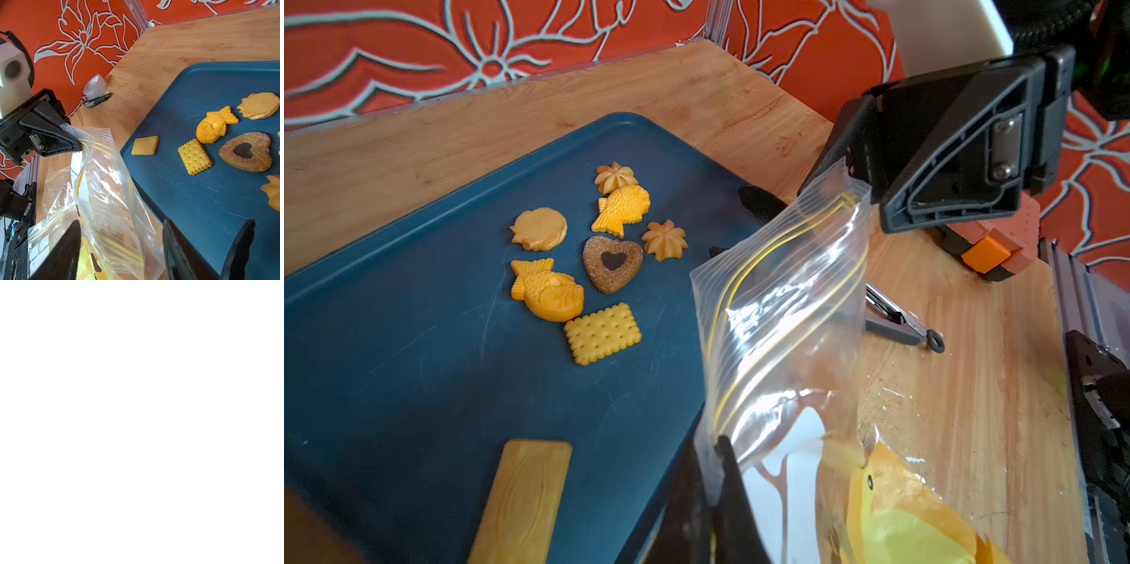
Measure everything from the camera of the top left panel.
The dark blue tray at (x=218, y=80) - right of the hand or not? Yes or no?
yes
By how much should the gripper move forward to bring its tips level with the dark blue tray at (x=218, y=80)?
24.0cm
